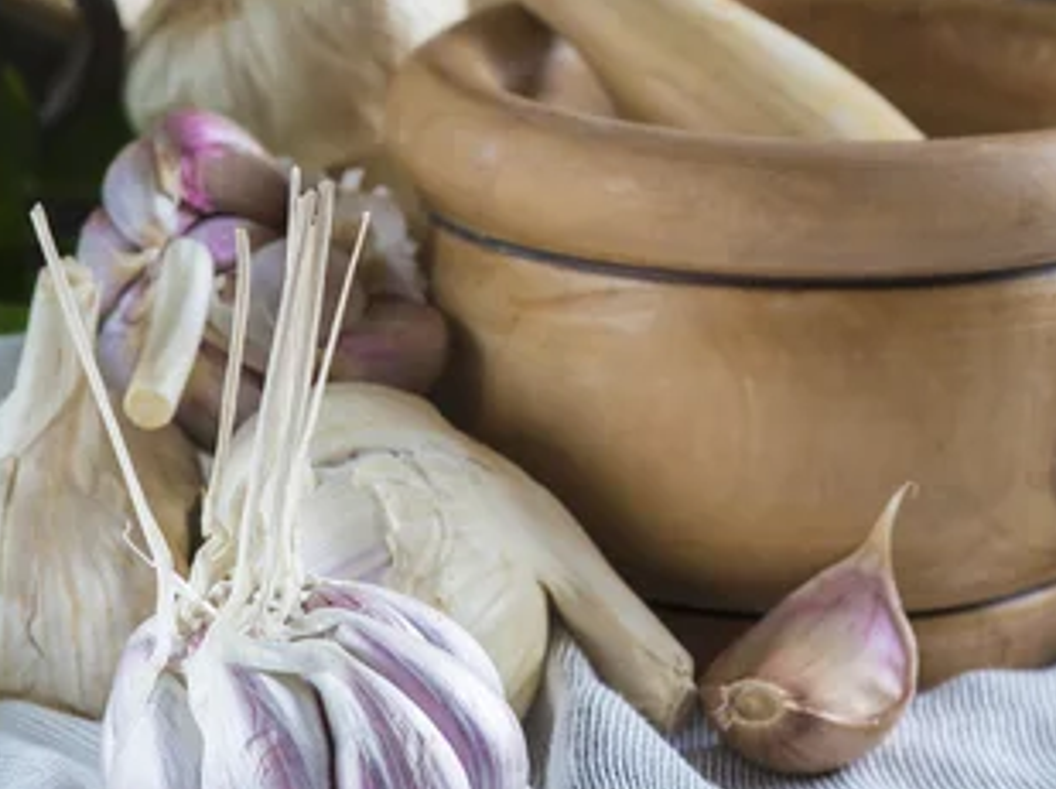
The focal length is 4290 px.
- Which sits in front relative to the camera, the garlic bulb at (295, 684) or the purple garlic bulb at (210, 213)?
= garlic bulb
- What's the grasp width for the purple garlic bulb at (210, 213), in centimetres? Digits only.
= 5.2
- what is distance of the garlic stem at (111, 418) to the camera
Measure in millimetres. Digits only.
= 523
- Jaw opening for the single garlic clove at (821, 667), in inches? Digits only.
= 0.8
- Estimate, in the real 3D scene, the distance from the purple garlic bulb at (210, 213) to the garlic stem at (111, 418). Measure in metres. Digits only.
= 0.075
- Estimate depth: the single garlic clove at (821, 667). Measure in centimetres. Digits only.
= 54.2
